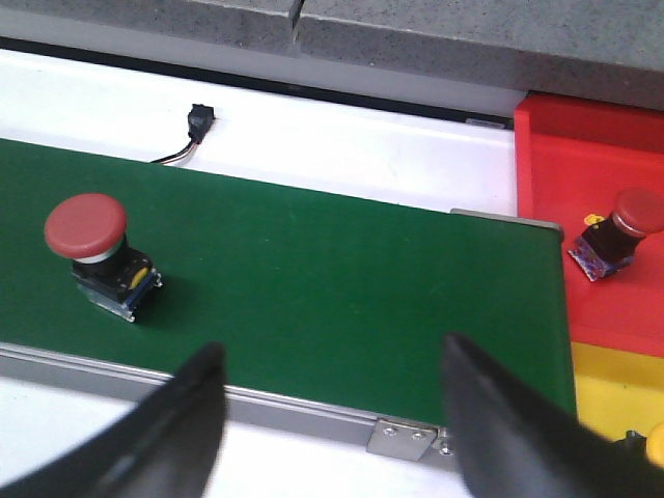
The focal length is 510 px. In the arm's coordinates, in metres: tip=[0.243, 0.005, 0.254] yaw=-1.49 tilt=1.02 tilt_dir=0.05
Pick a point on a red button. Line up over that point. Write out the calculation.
Red button: pixel (86, 223)
Where the gripper would land: below the image
Offset right in the image ~ -0.118 m
Offset up in the image ~ 0.112 m
Image right, in the arm's axes = (cos(yaw), sin(yaw)) = (cos(-1.49), sin(-1.49)) = (0.081, -0.997)
Image up, in the arm's axes = (-sin(yaw), cos(yaw)) = (0.997, 0.081)
Move = offset right * image right + offset up * image up = -0.118 * (0.081, -0.997) + 0.112 * (0.997, 0.081) = (0.102, 0.127) m
Goal = tip + move = (0.243, 0.005) + (0.102, 0.127) = (0.345, 0.132) m
Length of the move = sqrt(0.102**2 + 0.127**2) = 0.163 m
Lined up already (within 0.02 m)? 0.163 >= 0.02, so no
